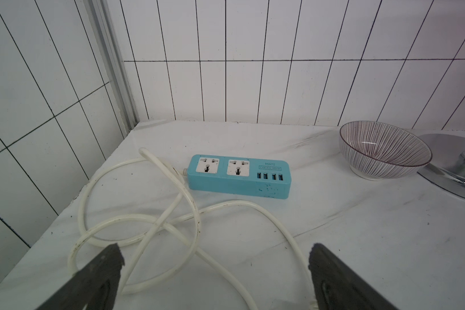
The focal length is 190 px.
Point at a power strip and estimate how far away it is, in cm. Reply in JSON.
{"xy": [222, 174], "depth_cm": 28.4}
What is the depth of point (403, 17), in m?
0.32
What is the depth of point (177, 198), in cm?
22.8
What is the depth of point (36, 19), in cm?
28.7
